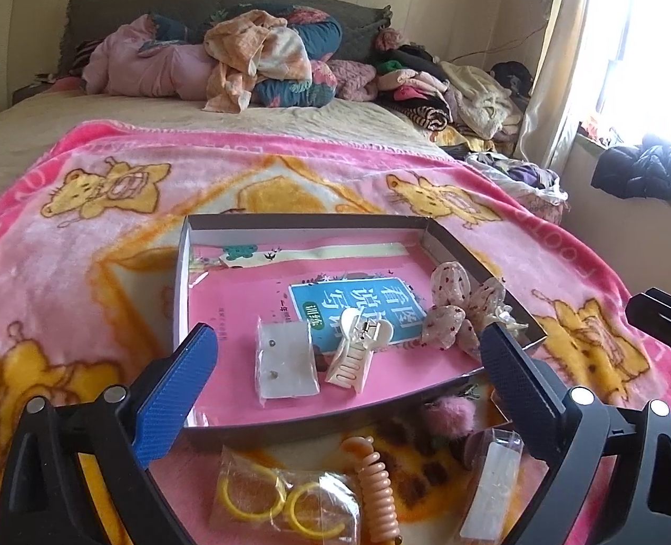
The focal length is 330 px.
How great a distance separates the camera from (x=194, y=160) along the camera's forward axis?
0.493 metres

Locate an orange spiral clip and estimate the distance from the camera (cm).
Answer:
(376, 490), 15.7 cm

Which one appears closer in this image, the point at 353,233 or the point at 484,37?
the point at 353,233

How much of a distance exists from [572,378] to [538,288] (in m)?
0.166

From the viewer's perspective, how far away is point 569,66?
1.166 meters

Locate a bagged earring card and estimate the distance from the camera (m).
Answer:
(286, 364), 0.223 m

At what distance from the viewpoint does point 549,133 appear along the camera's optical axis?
4.678 feet

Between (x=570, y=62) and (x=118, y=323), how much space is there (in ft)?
6.876

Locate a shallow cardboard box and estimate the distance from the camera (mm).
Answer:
(178, 271), 240 mm

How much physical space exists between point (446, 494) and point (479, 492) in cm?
2.6

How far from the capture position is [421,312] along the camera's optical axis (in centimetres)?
31.3

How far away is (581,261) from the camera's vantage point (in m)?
0.453

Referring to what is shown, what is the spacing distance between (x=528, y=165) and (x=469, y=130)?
15.14 inches

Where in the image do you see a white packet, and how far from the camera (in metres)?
(486, 490), 0.156 metres

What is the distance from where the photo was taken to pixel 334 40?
114.3cm

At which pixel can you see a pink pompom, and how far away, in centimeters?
(447, 415), 19.2 centimeters

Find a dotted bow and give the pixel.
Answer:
[457,308]

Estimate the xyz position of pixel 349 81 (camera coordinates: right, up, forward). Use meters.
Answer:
(0.066, 0.945, 1.421)

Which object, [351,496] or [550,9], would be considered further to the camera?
[550,9]

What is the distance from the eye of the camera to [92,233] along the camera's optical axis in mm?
298

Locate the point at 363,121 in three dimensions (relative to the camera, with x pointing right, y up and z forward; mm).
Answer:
(102, 547, 1089)

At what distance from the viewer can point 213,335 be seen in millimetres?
112

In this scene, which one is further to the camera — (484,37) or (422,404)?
(484,37)
